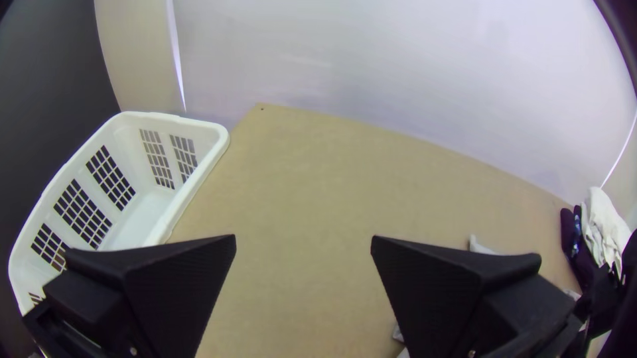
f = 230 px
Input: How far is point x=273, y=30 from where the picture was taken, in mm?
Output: 481
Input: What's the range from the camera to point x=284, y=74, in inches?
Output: 22
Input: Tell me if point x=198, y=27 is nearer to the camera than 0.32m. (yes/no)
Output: no
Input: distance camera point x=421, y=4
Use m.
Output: 0.33
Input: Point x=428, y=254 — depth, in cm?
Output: 6
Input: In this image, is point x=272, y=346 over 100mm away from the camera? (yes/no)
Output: yes
